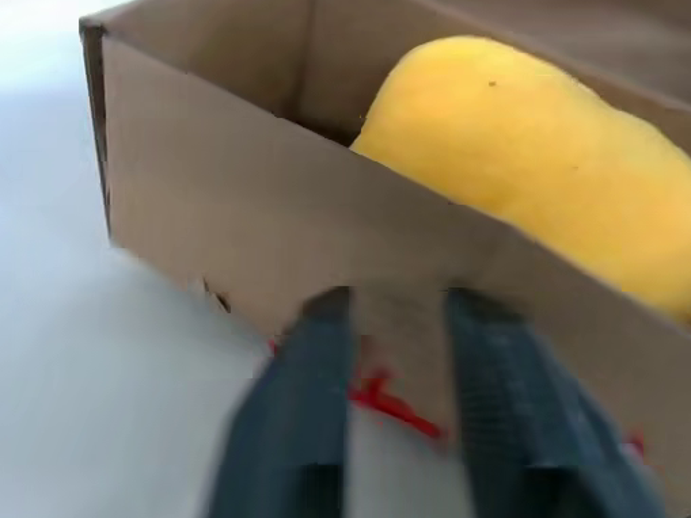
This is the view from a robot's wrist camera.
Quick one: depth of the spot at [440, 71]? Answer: 5.1 in.
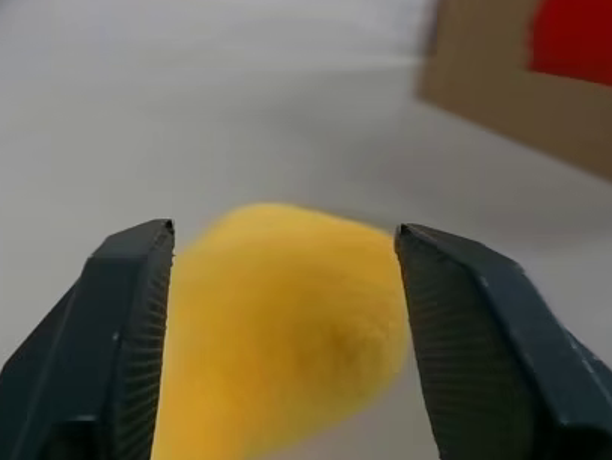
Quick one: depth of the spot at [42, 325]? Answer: 2.7 in.
